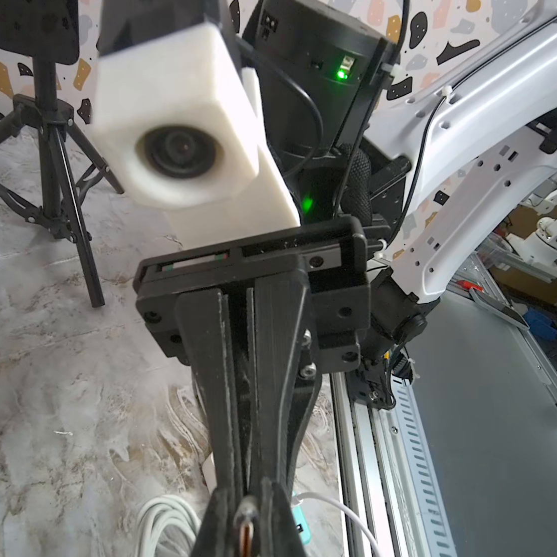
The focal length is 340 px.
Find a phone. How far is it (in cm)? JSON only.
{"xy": [490, 304], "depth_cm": 85.5}
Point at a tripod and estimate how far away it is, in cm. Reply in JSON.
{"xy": [45, 114], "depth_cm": 37.8}
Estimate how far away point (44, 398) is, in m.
0.342
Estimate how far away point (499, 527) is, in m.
0.444
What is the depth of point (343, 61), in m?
0.144
